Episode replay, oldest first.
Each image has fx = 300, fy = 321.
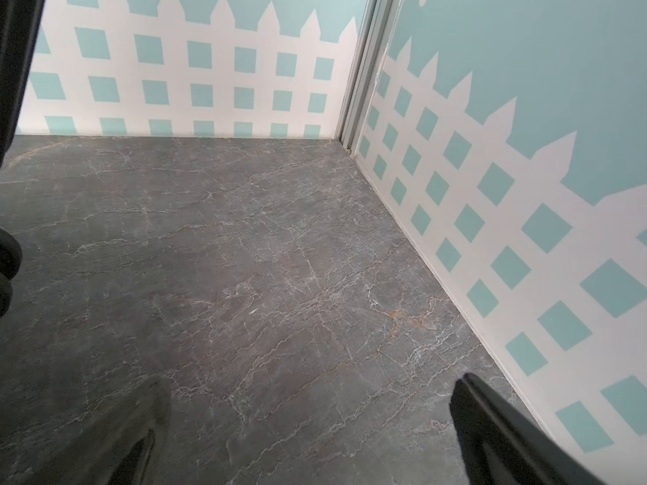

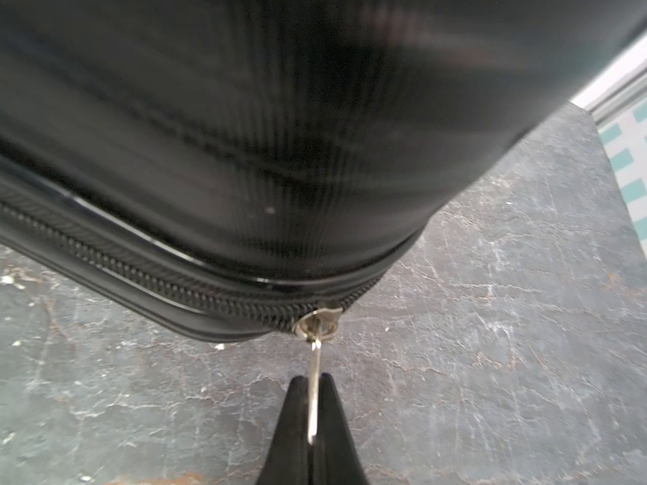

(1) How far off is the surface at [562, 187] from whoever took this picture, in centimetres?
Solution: 37.7 cm
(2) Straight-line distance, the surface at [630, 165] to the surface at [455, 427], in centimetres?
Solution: 51.7 cm
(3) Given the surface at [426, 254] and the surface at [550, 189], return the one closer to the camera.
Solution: the surface at [426, 254]
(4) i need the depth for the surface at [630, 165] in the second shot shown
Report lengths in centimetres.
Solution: 46.8 cm
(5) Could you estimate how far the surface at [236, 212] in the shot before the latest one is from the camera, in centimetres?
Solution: 33.1 cm
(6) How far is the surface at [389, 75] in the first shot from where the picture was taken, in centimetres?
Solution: 43.7 cm
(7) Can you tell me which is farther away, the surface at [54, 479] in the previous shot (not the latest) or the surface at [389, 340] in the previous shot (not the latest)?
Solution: the surface at [389, 340] in the previous shot (not the latest)
